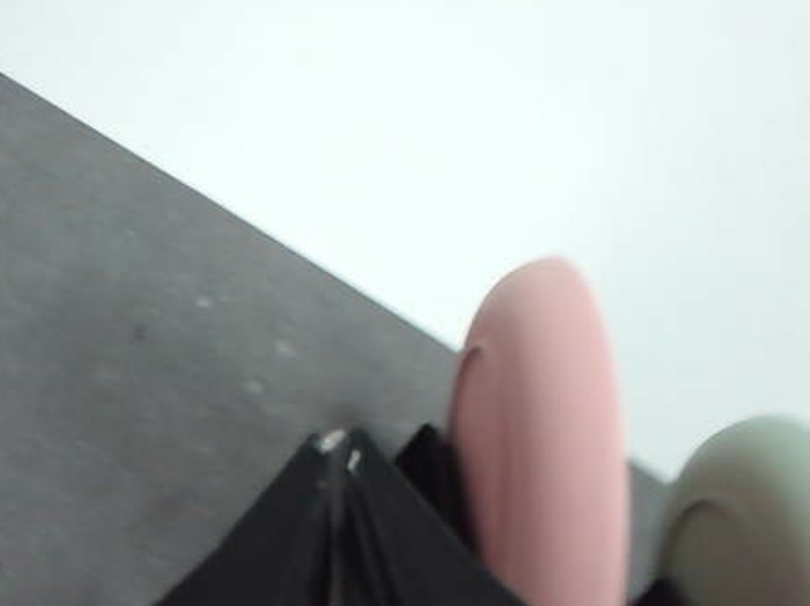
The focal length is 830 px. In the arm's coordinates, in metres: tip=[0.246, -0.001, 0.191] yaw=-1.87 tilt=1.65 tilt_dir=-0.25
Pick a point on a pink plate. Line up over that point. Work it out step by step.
Pink plate: pixel (540, 450)
Spot straight below the gripper: below the picture
Error right in the picture ≈ 0.101 m
Error up in the picture ≈ 0.148 m
Picture right, in the arm's axes = (cos(yaw), sin(yaw)) = (cos(-1.87), sin(-1.87)) = (-0.295, -0.956)
Picture up, in the arm's axes = (-sin(yaw), cos(yaw)) = (0.956, -0.295)
Move = error right × picture right + error up × picture up = 0.101 × (-0.295, -0.956) + 0.148 × (0.956, -0.295) = (0.112, -0.140) m
Goal = tip + move = (0.246, -0.001) + (0.112, -0.140) = (0.358, -0.141) m
Length of the move = √(0.112² + (-0.140)²) = 0.179 m
Lined up before the move (within 0.02 m)? 0.179 ≥ 0.02, so no
